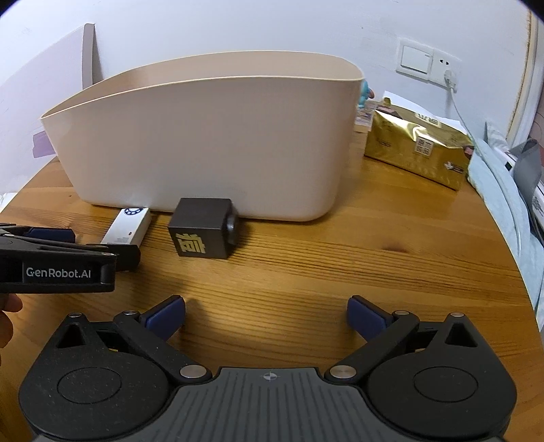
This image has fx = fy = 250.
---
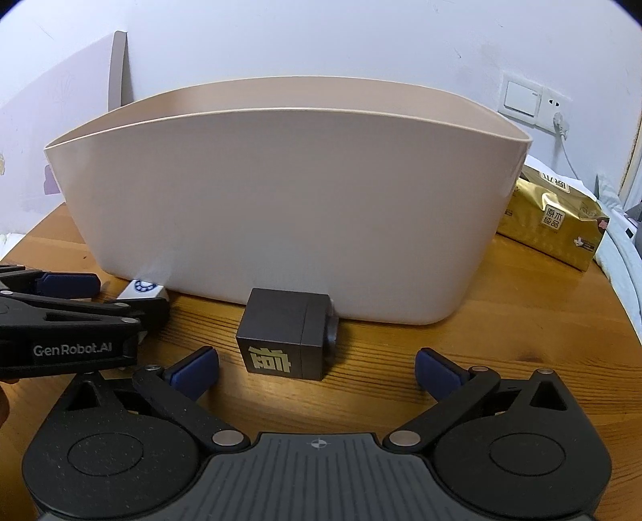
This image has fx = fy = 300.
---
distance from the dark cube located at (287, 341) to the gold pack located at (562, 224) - 0.261m
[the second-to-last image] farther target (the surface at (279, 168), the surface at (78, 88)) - the surface at (78, 88)
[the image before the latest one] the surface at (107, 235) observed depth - 0.181m
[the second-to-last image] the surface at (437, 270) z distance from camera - 0.174m
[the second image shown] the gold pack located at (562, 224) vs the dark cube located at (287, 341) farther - the gold pack
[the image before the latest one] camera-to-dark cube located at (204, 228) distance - 0.163m
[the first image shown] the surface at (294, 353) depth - 0.138m
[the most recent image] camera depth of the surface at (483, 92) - 0.408m
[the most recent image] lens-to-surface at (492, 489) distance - 0.037m
